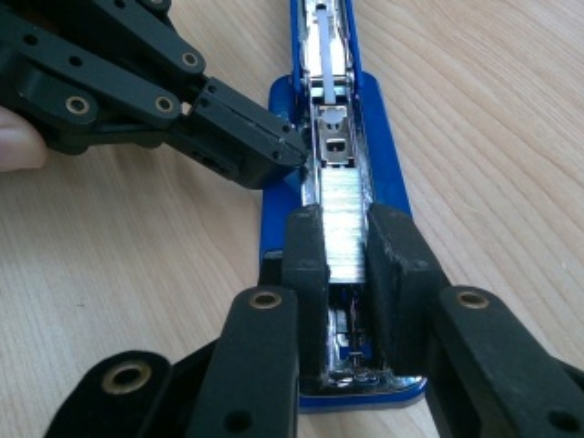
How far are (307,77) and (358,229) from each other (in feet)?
0.24

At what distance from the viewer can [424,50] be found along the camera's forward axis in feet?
0.63

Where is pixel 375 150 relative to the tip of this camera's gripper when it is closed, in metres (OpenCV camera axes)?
(0.018, -0.033, 0.042)

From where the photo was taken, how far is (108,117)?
11.4cm

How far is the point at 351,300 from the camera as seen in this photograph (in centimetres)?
9.6

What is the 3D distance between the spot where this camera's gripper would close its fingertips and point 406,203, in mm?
45

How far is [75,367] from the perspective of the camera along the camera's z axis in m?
0.14

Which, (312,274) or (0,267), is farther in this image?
(0,267)

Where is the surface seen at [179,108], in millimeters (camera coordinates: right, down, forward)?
(-33, -32, 118)

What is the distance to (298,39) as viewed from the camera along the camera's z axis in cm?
15.4

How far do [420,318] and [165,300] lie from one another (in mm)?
102

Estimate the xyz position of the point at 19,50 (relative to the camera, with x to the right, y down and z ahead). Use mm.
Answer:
(-66, -41, 99)

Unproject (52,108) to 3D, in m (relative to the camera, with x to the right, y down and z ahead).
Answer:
(-0.059, -0.027, 0.101)

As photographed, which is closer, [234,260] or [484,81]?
[234,260]

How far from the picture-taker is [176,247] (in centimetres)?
15.5

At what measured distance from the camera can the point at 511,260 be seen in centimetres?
14.4

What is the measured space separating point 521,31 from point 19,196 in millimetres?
245

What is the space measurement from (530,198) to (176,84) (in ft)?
0.46

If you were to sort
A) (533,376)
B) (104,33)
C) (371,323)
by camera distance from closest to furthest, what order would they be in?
1. (533,376)
2. (371,323)
3. (104,33)

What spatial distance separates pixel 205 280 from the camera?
0.15 metres

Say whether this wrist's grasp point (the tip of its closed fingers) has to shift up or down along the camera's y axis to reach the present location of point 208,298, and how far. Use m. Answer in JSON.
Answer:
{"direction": "down", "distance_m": 0.022}

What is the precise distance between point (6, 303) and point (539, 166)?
0.21m

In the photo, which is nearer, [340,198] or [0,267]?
[340,198]

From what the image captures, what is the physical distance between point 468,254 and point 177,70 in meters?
0.12

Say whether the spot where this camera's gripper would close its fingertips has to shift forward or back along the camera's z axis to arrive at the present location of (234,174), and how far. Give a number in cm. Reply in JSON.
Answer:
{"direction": "forward", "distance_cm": 2.0}

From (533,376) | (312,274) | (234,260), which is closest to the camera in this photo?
(533,376)

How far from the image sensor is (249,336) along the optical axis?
0.06 m
